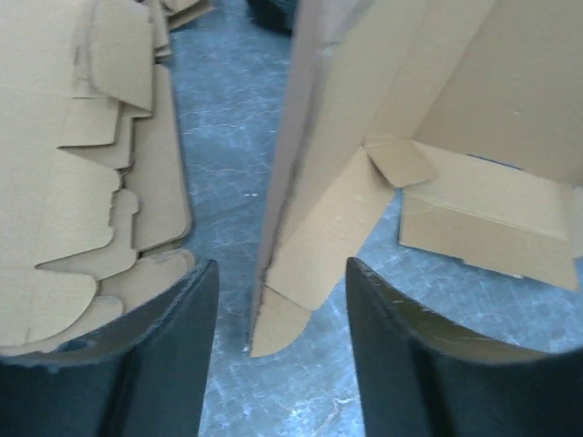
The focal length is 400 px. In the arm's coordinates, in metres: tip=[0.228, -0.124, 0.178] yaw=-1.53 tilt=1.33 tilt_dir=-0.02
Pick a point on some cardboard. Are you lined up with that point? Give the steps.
Cardboard: at (136, 286)
Going straight down, the gripper lands at: (228, 338)
Error right in the image ≈ -0.069 m
Error up in the image ≈ 0.030 m
Image right, in the arm's axes = (cos(yaw), sin(yaw)) = (cos(-1.53), sin(-1.53)) = (0.041, -0.999)
Image up, in the arm's axes = (-sin(yaw), cos(yaw)) = (0.999, 0.041)
Move = error right × image right + error up × image up = -0.069 × (0.041, -0.999) + 0.030 × (0.999, 0.041) = (0.027, 0.070) m
New position = tip + move = (0.228, -0.124) + (0.027, 0.070) = (0.255, -0.054) m
Length of the move = √(0.027² + 0.070²) = 0.075 m
Lined up (within 0.02 m)? 0.075 ≥ 0.02, so no
